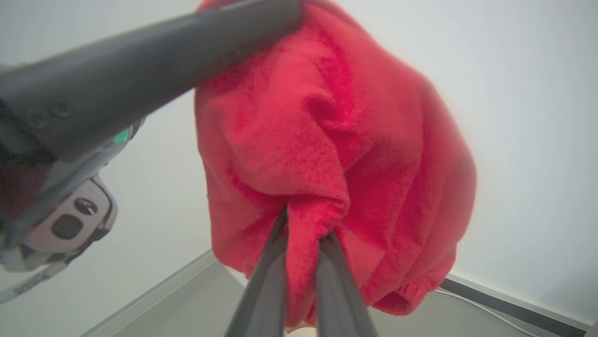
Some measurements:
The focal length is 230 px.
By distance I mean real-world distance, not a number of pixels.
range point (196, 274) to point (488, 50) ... 100.5 cm
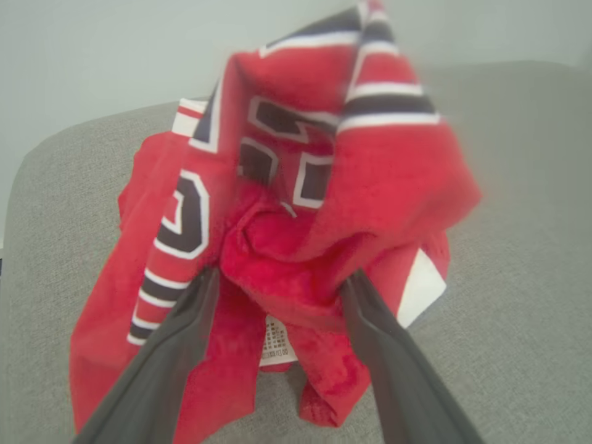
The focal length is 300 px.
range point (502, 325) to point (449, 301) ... 3.0 cm
